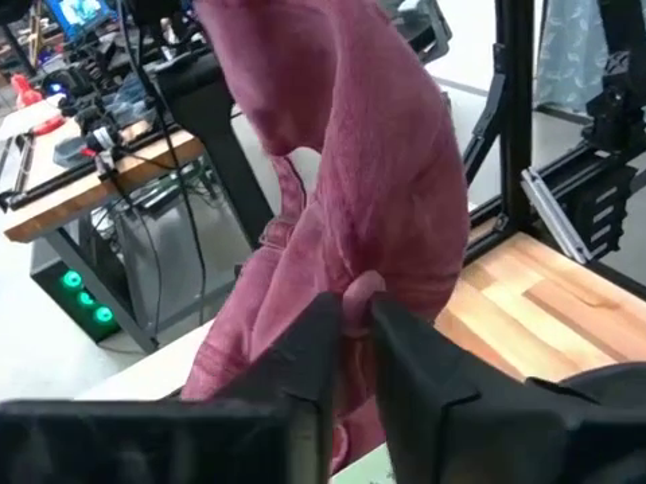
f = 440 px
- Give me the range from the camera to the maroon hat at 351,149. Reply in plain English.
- In camera coordinates, the maroon hat at 351,149 has a depth of 4.4in.
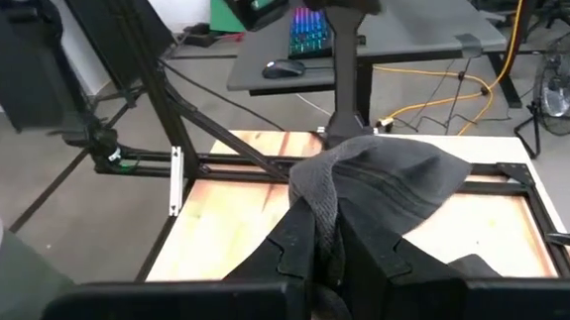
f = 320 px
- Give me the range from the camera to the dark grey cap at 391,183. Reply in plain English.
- In camera coordinates, the dark grey cap at 391,183 has a depth of 5.7in.
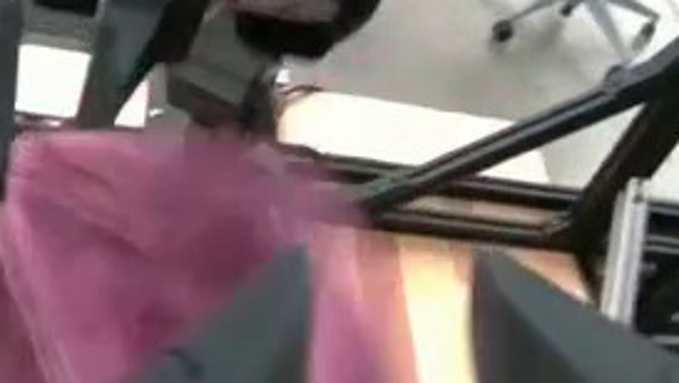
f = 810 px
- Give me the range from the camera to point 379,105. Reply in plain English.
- In camera coordinates, point 379,105 has a depth of 34.0in.
